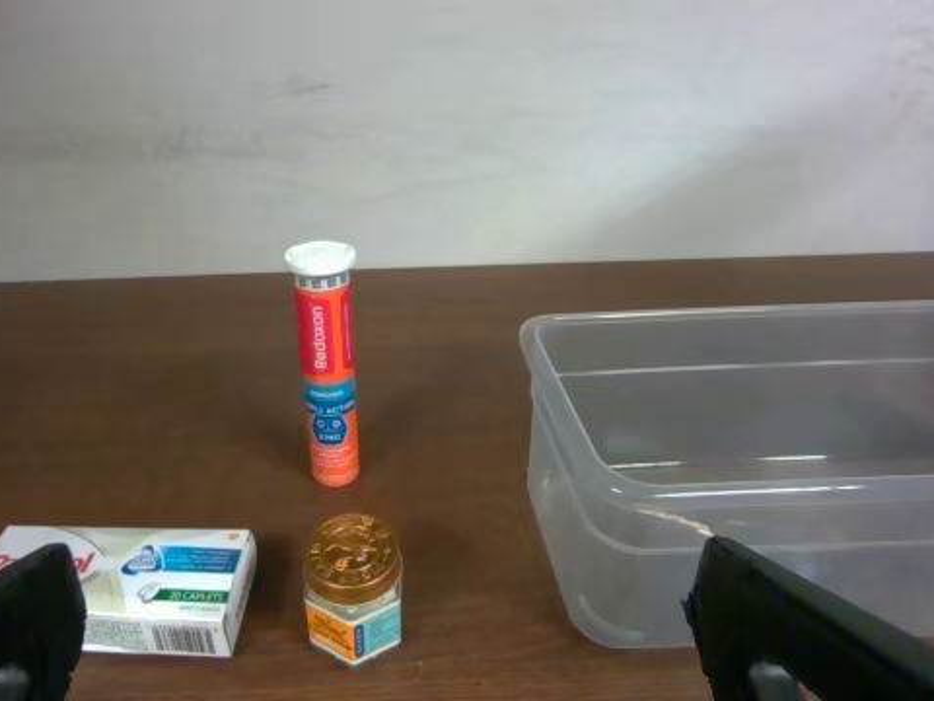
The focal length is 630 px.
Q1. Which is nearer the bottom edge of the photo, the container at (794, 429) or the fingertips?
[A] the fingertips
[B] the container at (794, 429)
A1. [A] the fingertips

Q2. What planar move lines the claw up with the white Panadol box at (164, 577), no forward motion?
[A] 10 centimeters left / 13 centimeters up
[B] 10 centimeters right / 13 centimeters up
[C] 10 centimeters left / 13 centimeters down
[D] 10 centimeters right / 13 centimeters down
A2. [C] 10 centimeters left / 13 centimeters down

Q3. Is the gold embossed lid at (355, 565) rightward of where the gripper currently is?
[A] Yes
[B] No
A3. [B] No

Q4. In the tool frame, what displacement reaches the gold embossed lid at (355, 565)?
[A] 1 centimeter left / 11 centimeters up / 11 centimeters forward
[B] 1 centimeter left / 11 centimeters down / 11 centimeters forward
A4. [B] 1 centimeter left / 11 centimeters down / 11 centimeters forward

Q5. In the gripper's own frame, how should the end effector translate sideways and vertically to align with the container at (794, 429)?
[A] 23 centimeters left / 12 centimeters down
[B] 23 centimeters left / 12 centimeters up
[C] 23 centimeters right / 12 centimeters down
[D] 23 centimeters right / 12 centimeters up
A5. [C] 23 centimeters right / 12 centimeters down

